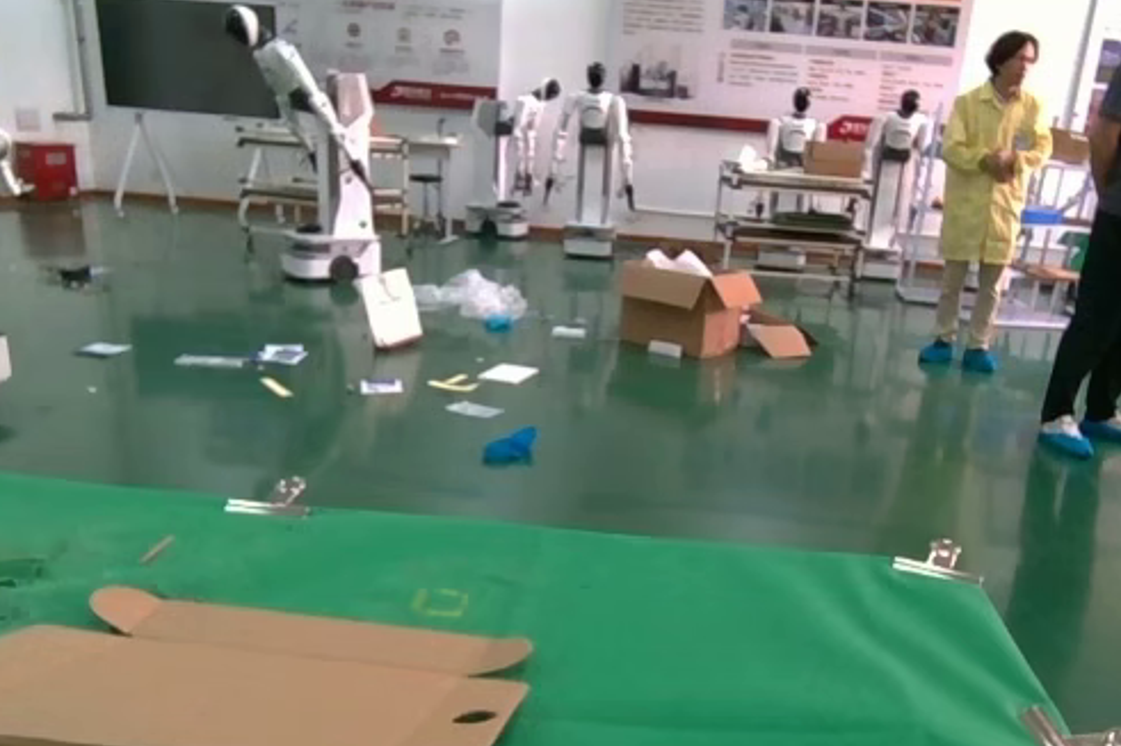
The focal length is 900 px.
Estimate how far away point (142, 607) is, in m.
0.625
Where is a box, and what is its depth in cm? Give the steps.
Pixel: (688, 311)
Edge pixels: (621, 305), (741, 317)
Span in pixels = sqrt((741 - 621)**2 + (317 - 305)**2) = 121 px
Actual span ~ 61.9 cm
Distance from the camera = focal length * actual span / span in pixels = 900 * 61.9 / 121 = 460.4 cm
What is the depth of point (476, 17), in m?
6.347
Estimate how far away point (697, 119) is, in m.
6.513
